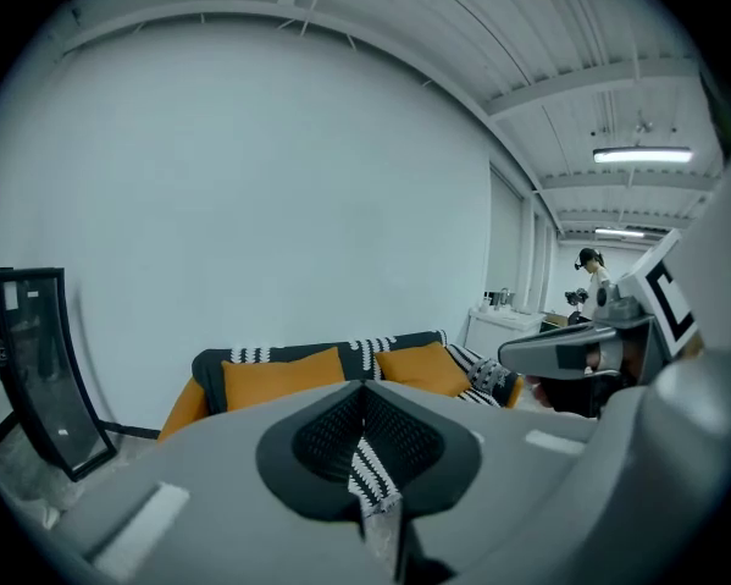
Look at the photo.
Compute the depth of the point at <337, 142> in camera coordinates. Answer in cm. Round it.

roughly 83 centimetres

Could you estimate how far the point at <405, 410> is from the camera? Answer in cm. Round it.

roughly 8 centimetres

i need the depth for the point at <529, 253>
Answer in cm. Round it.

roughly 232 centimetres

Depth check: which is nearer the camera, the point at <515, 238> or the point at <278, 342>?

the point at <278, 342>

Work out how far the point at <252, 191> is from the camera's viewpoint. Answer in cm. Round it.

roughly 70 centimetres

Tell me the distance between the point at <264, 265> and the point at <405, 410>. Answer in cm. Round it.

roughly 87 centimetres

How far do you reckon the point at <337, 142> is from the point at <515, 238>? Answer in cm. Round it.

roughly 277 centimetres

